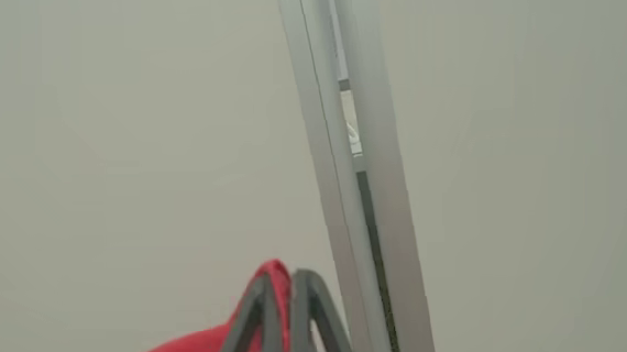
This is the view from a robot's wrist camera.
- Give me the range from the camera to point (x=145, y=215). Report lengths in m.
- I'd estimate 0.482 m.
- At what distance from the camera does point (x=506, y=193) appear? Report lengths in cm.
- 47.0 cm, roughly.
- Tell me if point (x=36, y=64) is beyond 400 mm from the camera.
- Yes
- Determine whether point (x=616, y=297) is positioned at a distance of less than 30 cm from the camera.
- No
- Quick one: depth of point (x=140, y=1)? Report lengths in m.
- The depth is 0.465 m.
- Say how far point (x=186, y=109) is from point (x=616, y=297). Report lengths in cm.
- I get 40.2 cm.
